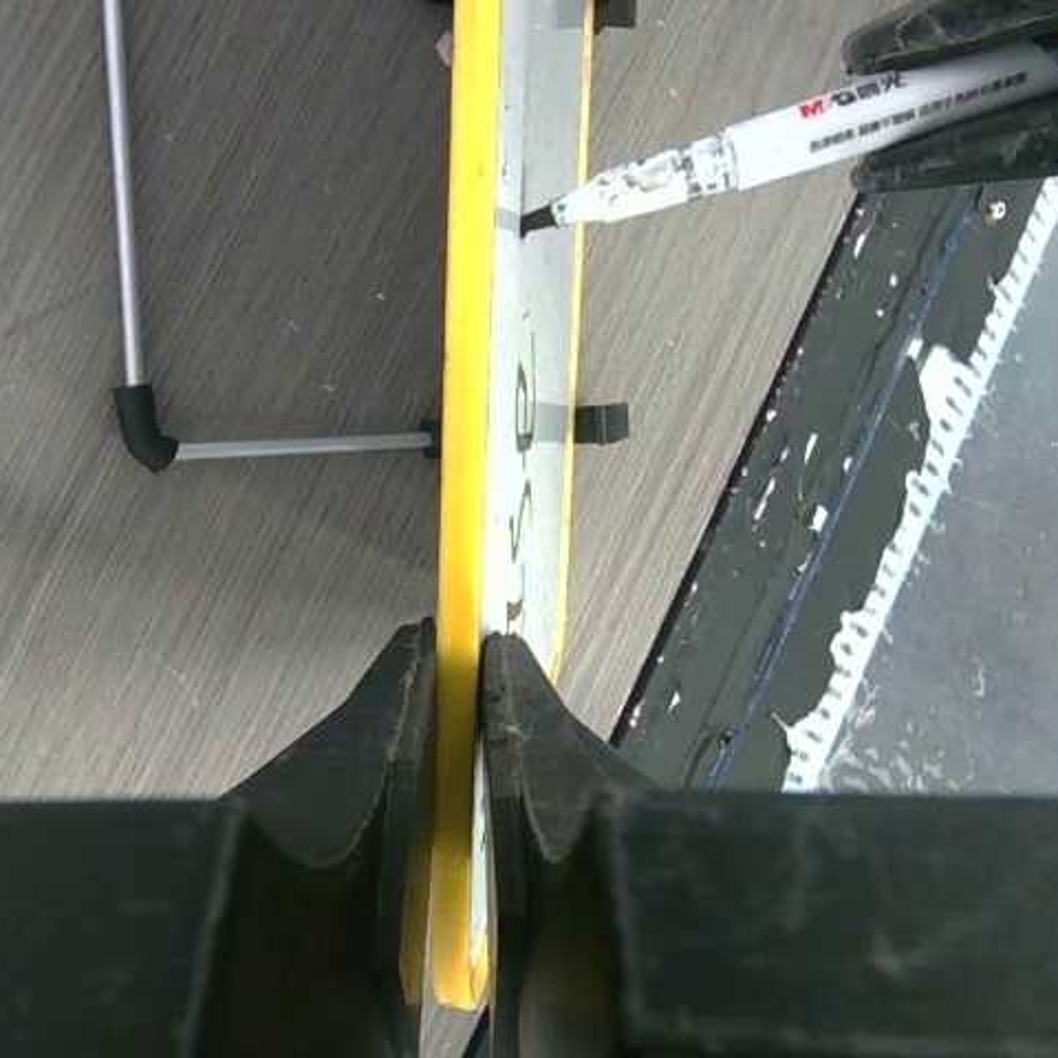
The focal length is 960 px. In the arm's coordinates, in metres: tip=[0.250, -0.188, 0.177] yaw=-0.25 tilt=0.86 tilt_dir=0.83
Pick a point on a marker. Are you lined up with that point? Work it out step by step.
Marker: at (900, 104)
Going straight down, the gripper lands at: (202, 528)
Offset right in the image ≈ 0.058 m
Offset up in the image ≈ 0.082 m
Image right, in the arm's axes = (cos(yaw), sin(yaw)) = (cos(-0.25), sin(-0.25)) = (0.969, -0.247)
Image up, in the arm's axes = (-sin(yaw), cos(yaw)) = (0.247, 0.969)
Move = offset right × image right + offset up × image up = 0.058 × (0.969, -0.247) + 0.082 × (0.247, 0.969) = (0.076, 0.065) m
Goal = tip + move = (0.250, -0.188) + (0.076, 0.065) = (0.326, -0.123) m
Length of the move = √(0.076² + 0.065²) = 0.100 m
Lined up (within 0.02 m)? 0.100 ≥ 0.02, so no
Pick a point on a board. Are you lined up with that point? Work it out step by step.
Board: at (499, 104)
Going straight down, the gripper lands at: (202, 528)
Offset right in the image ≈ -0.005 m (as if seen from straight overhead; perspective puts the point's pixel right of the landing spot)
Offset up in the image ≈ 0.075 m
Image right, in the arm's axes = (cos(yaw), sin(yaw)) = (cos(-0.25), sin(-0.25)) = (0.969, -0.247)
Image up, in the arm's axes = (-sin(yaw), cos(yaw)) = (0.247, 0.969)
Move = offset right × image right + offset up × image up = -0.005 × (0.969, -0.247) + 0.075 × (0.247, 0.969) = (0.014, 0.074) m
Goal = tip + move = (0.250, -0.188) + (0.014, 0.074) = (0.264, -0.114) m
Length of the move = √(0.014² + 0.074²) = 0.075 m
Lined up (within 0.02 m)? 0.075 ≥ 0.02, so no
